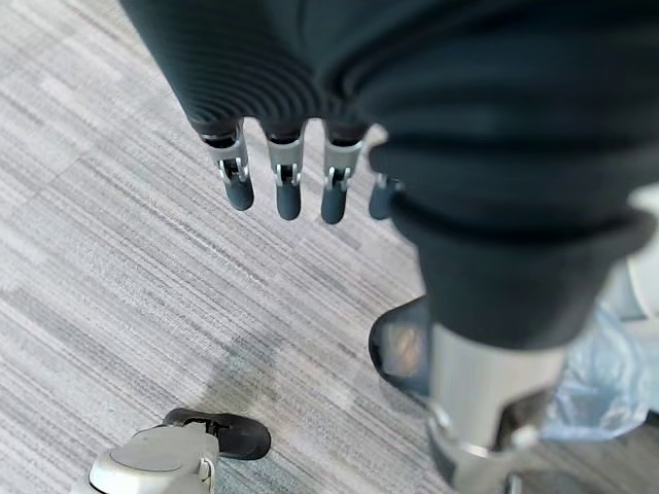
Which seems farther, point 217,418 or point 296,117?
point 217,418

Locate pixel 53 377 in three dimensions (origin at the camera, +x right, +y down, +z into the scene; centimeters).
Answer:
(-43.4, 17.2, 49.2)

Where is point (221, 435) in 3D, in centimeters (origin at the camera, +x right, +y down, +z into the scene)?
(-17.6, 26.4, 49.8)

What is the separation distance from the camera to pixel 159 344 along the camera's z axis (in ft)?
1.769

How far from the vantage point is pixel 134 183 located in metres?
0.597

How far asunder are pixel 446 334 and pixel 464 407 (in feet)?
0.128

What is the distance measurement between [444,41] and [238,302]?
0.584 m

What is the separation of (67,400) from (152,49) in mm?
620

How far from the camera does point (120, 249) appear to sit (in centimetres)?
56.3

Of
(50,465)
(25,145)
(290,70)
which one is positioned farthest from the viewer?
(25,145)

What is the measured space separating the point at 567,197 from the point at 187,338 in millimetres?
597

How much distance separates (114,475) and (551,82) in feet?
1.243

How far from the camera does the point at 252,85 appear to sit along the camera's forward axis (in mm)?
70

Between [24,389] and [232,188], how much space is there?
1.843 ft

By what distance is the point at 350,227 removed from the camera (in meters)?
0.677

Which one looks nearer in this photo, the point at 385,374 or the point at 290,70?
the point at 290,70

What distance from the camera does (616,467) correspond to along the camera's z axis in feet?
2.259

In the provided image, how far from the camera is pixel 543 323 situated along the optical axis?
0.063 m

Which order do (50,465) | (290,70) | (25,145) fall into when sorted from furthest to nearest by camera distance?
(25,145) > (50,465) > (290,70)

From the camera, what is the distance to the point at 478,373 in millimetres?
82

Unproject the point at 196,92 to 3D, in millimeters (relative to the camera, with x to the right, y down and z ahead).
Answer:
(-33, -41, 76)

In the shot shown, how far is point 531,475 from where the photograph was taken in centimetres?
63.5
